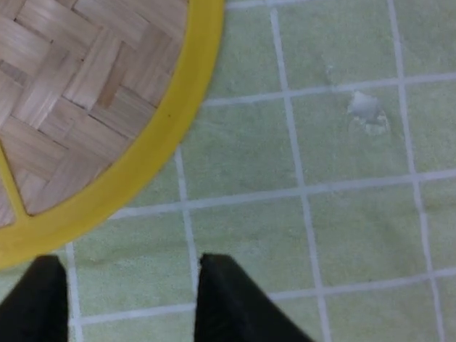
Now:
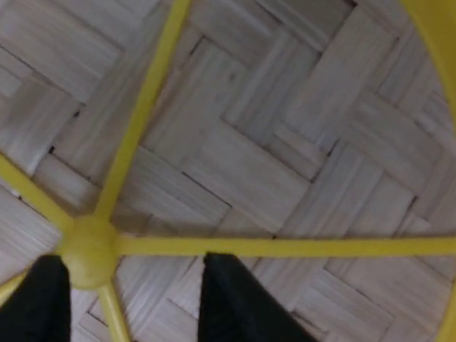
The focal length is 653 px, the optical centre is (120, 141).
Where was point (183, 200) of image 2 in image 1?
out of view
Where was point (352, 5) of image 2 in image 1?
out of view
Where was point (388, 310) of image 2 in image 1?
[145, 15]
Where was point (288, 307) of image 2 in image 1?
[70, 6]
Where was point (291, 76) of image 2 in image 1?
out of view
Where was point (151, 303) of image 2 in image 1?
out of view
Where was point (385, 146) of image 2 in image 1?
out of view
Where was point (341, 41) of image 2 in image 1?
out of view
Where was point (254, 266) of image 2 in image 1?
out of view
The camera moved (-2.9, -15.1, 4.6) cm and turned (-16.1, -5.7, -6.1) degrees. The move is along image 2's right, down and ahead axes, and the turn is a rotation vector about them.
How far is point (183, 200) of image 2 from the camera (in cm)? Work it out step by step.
Same point in image 1: out of view, so can't triangulate
Depth by eye ≈ 15.7 cm
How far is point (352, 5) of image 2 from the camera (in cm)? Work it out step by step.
Same point in image 1: out of view, so can't triangulate
Depth by eye ≈ 15.8 cm
